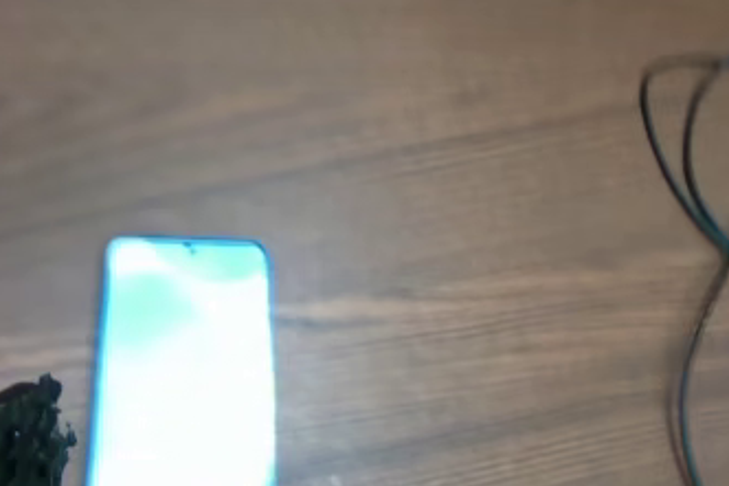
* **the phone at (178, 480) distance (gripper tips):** 9.5 in
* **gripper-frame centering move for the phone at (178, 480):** left by 3.7 in; down by 6.9 in
